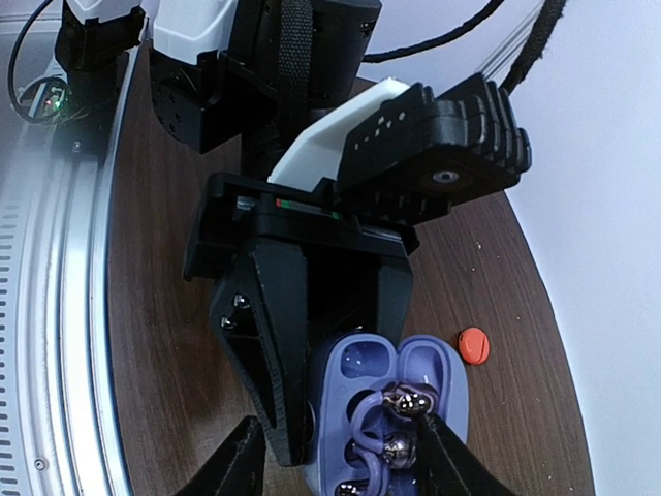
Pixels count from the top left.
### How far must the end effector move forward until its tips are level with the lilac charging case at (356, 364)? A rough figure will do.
2 centimeters

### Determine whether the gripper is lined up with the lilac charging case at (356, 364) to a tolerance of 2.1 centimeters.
Yes

